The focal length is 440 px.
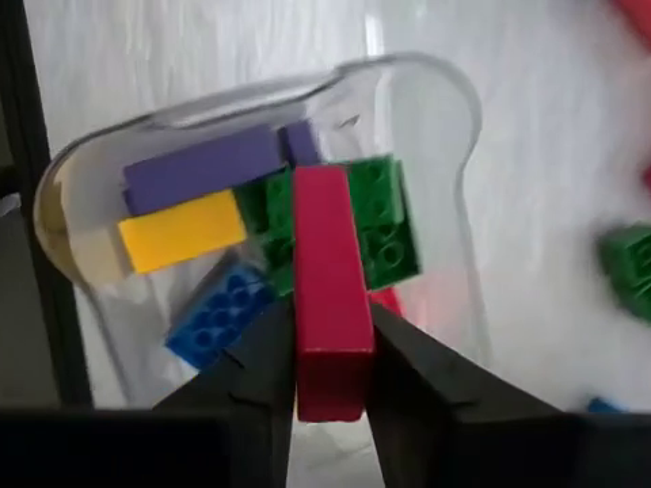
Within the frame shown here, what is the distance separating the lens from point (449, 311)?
319 mm

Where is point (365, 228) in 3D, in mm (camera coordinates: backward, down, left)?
(-234, -8, -20)

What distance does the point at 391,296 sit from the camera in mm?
259

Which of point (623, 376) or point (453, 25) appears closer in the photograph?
point (453, 25)

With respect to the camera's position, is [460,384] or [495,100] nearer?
[460,384]

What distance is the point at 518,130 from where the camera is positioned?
309 millimetres

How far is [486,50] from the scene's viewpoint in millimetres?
293

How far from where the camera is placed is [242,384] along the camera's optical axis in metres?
0.062

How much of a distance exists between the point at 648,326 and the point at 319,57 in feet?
1.079

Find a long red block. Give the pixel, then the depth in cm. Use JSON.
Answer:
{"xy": [332, 273], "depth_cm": 9.4}

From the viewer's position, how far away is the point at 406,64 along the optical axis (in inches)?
11.02

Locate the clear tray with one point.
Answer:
(259, 95)

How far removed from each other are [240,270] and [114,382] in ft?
0.364

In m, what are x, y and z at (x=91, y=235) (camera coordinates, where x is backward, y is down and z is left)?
(-0.247, -0.005, 0.139)

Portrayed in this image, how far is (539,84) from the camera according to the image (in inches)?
12.07

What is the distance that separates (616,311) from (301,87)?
29.4 centimetres

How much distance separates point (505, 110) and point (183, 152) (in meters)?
0.214

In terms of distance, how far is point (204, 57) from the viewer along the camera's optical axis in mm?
247

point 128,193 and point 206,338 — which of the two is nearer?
point 128,193
